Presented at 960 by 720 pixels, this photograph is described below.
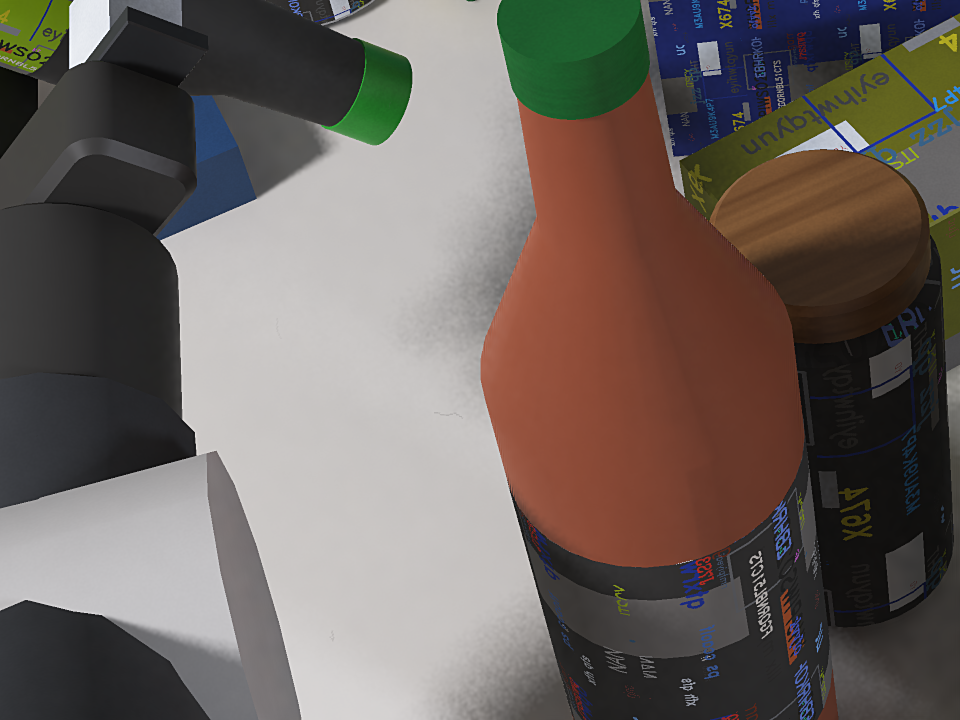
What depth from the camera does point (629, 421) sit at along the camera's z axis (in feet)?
1.943

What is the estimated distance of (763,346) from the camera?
0.603 m

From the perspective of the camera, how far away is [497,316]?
2.025 feet

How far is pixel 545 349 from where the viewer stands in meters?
0.592

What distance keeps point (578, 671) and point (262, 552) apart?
0.177 m

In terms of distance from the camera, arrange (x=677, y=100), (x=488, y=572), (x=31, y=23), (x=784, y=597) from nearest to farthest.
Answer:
(x=784, y=597) → (x=31, y=23) → (x=488, y=572) → (x=677, y=100)

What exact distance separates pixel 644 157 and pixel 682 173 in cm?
26.1

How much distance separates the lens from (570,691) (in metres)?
0.712

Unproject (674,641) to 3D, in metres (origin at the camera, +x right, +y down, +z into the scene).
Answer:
(0.049, 0.071, 0.654)

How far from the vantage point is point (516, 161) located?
3.033ft

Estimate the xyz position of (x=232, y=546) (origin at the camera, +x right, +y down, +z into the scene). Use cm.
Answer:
(-5.9, 4.4, 61.4)

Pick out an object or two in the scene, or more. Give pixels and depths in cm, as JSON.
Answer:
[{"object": "bottle", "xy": [648, 407], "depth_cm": 59.0}]

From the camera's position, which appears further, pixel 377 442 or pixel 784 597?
pixel 377 442

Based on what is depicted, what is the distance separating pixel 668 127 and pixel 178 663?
402 mm

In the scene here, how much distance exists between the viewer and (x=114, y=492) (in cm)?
60.5

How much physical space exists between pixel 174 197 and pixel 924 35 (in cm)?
27.3

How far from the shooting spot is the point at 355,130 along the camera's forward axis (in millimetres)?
808

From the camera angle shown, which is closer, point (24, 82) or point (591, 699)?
point (591, 699)
